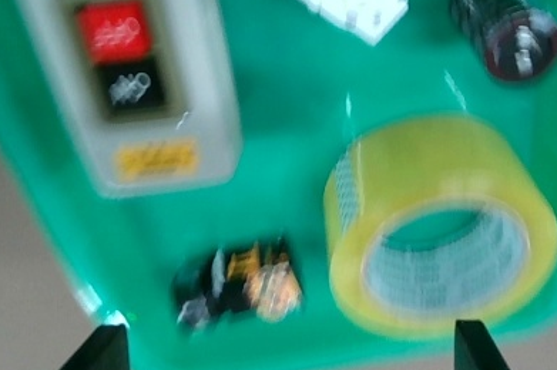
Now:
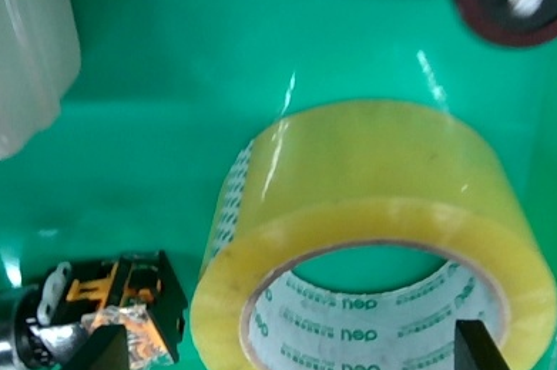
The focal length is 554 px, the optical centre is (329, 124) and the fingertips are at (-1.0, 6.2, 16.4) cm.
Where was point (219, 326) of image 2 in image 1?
[348, 275]
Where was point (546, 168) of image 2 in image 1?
[541, 149]
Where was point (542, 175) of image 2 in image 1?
[539, 154]
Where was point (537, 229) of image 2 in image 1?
[541, 186]
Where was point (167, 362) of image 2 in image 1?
[299, 311]
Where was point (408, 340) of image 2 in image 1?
[462, 267]
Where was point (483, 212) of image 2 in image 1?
[506, 182]
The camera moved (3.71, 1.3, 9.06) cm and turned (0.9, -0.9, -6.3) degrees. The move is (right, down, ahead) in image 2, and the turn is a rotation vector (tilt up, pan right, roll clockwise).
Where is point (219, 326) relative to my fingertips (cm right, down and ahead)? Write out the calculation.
Same point in image 1: (348, 275)
Lens distortion: small
With the camera's turn undone = (348, 275) rotated by (-0.9, 0.9, 6.3) degrees = (340, 286)
Disparity in x = 340 - 219 = 121 px
Pixels from centre = 340 - 329 = 11 px
Depth = (focal length · move right - pixels from centre · move ahead) / disparity = (554 · 3.71 - 11 · 9.06) / 121 = (2055.34 - 99.66) / 121 = 1955.68 / 121 = 16.2 cm
Right of the camera = (x - centre x) · depth / focal length = (219 - 329) · 16.2 / 554 = -3.2 cm
Down from the camera = (y - centre y) · depth / focal length = (326 - 124) · 16.2 / 554 = 5.9 cm
From the fingertips = (right, down, depth) - fingertips = (-3.2, 5.9, 16.2) - (-1.0, 6.2, 16.4) = (-2.2, -0.3, -0.2) cm
Is that point where the fingertips would close? maybe
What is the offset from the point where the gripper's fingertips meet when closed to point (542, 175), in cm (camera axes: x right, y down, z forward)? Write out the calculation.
Same point in image 1: (539, 154)
Lens distortion: small, but the parallax is too slight for a reliable depth
Estimated depth ≈ 18.5 cm
Right of the camera = (x - centre x) · depth / focal length = (542 - 329) · 18.5 / 554 = 7.1 cm
Down from the camera = (y - centre y) · depth / focal length = (175 - 124) · 18.5 / 554 = 1.7 cm
From the fingertips = (right, down, depth) - fingertips = (7.1, 1.7, 18.5) - (-1.0, 6.2, 16.4) = (8.1, -4.5, 2.1) cm
Is that point where the fingertips would close? no
